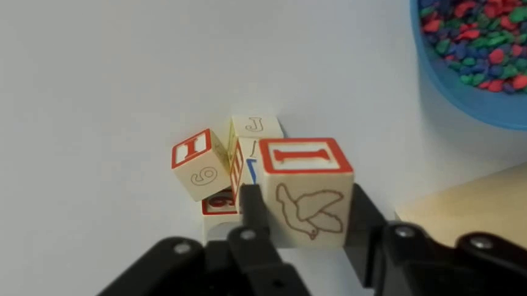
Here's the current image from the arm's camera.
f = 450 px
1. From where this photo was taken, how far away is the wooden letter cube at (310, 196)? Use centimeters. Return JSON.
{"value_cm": 15.3}
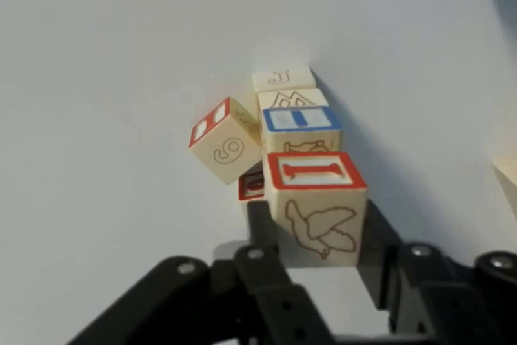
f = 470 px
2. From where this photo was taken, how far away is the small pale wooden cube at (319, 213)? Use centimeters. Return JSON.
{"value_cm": 15.4}
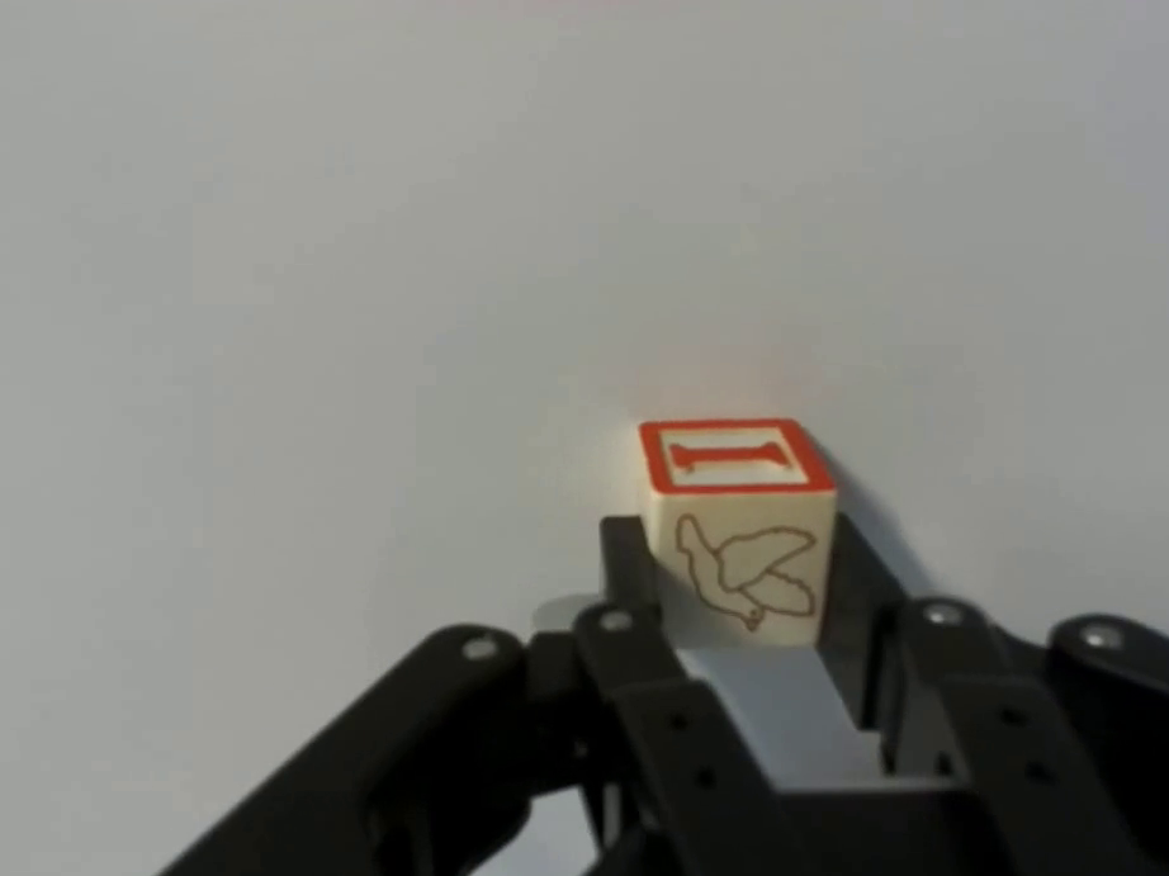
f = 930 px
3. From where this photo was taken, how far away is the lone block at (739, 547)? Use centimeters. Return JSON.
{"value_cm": 14.8}
